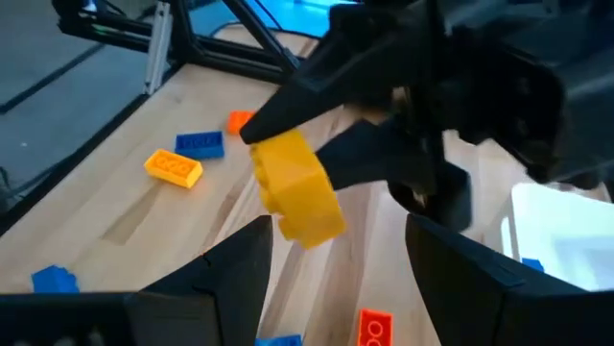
### If the blue brick at (197, 145) and the red block at (374, 320) were swept rightward together in the camera's view, which of the red block at (374, 320) or the blue brick at (197, 145) would be at the back, liable to be bumped from behind?
the blue brick

### One statement says the orange-yellow block at (171, 167) is right of the image centre; another says it is left. Which should be rejected, the first or the second?
the first

